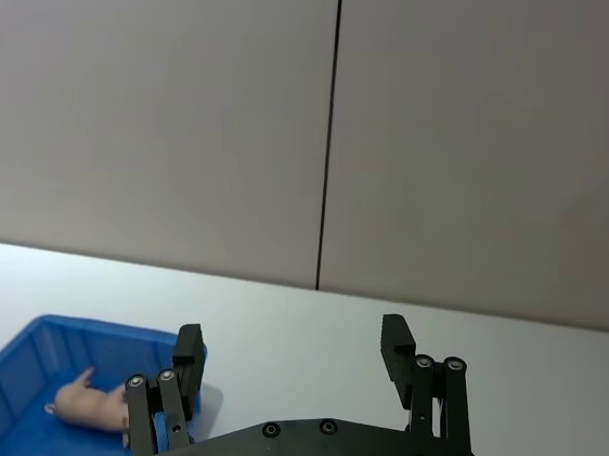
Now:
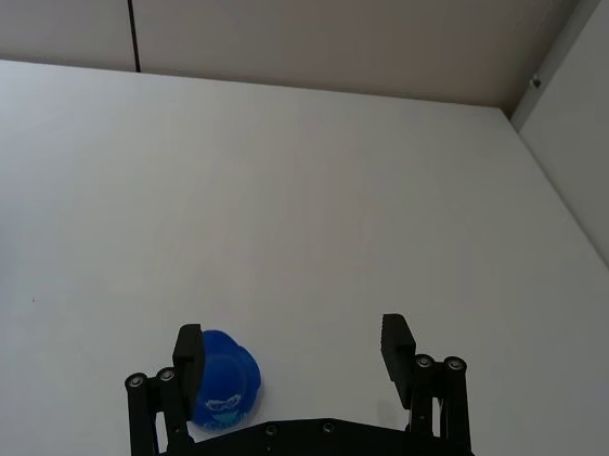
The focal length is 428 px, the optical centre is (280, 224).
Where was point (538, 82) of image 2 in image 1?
out of view
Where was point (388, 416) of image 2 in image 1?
out of view
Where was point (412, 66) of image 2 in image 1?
[561, 300]
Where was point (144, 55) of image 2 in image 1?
[324, 278]
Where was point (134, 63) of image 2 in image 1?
[315, 283]
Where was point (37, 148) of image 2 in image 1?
[249, 359]
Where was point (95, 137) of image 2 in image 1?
[290, 351]
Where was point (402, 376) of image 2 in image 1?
on the gripper
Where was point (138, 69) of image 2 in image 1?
[317, 288]
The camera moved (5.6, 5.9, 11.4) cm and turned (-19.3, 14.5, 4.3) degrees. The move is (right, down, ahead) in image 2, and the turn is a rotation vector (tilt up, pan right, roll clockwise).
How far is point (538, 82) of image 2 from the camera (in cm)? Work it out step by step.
Match in image 1: out of view, so can't triangulate
Depth: about 45.1 cm
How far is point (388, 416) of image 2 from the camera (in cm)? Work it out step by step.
Match in image 1: out of view, so can't triangulate
Depth: about 24.5 cm
